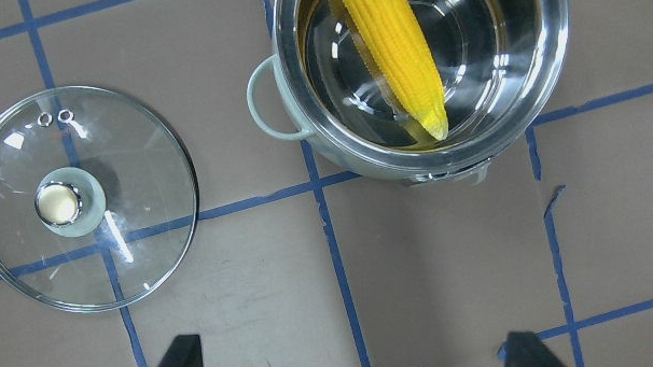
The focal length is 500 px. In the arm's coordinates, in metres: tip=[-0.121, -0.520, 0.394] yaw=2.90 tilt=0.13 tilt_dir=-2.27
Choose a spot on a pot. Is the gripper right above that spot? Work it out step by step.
Pot: at (494, 20)
Going straight down, the gripper lands at: (315, 227)
Gap right in the image ≈ 0.171 m
Gap up in the image ≈ 0.200 m
Image right, in the arm's axes = (cos(yaw), sin(yaw)) = (cos(2.90), sin(2.90)) = (-0.971, 0.239)
Image up, in the arm's axes = (-sin(yaw), cos(yaw)) = (-0.239, -0.971)
Move = gap right * image right + gap up * image up = 0.171 * (-0.971, 0.239) + 0.200 * (-0.239, -0.971) = (-0.214, -0.153) m
Target = tip + move = (-0.121, -0.520) + (-0.214, -0.153) = (-0.335, -0.673) m
Distance to move = sqrt((-0.214)^2 + (-0.153)^2) = 0.263 m
Lined up (within 0.02 m)? 0.263 >= 0.02, so no
